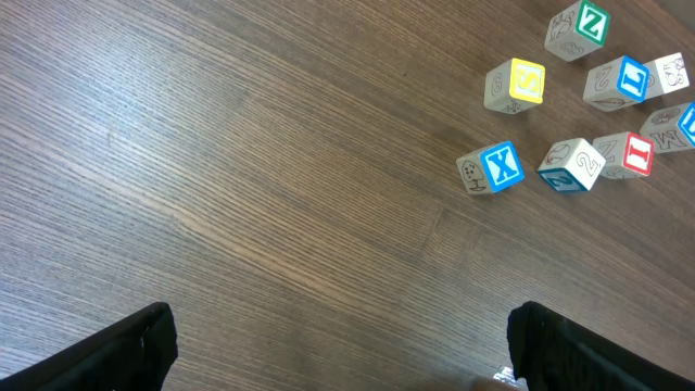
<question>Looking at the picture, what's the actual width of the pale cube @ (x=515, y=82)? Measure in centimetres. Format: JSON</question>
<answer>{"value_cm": 4.2}</answer>
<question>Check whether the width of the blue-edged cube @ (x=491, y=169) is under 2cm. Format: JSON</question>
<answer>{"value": false}</answer>
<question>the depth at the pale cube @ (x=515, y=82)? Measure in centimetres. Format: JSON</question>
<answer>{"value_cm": 25.7}</answer>
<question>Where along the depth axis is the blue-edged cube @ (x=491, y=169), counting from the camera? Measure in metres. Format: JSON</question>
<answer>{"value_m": 0.246}</answer>
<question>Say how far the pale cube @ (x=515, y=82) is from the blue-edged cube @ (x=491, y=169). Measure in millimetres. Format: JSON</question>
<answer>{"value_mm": 70}</answer>
